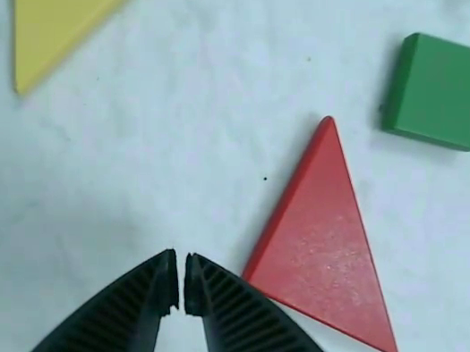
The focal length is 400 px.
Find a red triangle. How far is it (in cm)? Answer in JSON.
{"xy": [326, 254], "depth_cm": 14.2}
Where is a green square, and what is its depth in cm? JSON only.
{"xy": [439, 90], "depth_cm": 13.6}
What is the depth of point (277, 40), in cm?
14.0
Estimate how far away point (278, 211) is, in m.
0.143
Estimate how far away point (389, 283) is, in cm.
15.0
